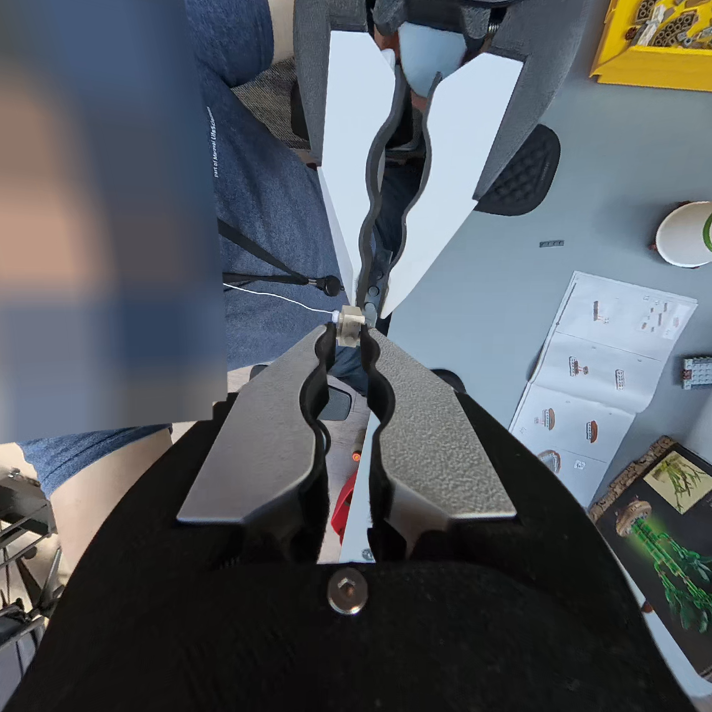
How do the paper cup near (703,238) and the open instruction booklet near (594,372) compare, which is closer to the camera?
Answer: The paper cup is nearer.
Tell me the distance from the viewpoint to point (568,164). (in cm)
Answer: The depth is 50.3cm.
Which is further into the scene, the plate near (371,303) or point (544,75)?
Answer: I think the plate near (371,303).
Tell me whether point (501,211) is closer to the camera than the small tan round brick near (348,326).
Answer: No
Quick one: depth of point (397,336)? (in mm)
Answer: Close to 616mm.
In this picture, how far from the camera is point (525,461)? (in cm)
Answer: I'd estimate 7.5cm.
